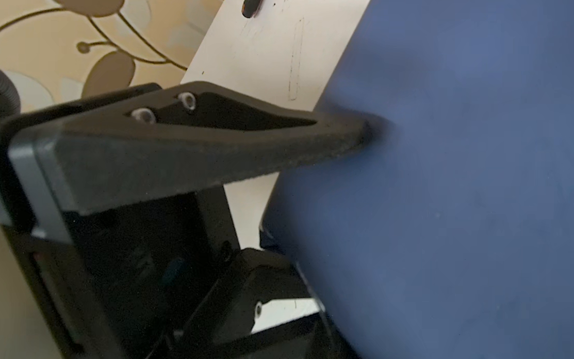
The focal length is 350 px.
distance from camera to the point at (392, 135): 0.09 m
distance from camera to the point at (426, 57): 0.09 m
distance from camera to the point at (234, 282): 0.15 m
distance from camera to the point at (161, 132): 0.10 m
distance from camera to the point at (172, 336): 0.13 m
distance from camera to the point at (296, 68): 0.31 m
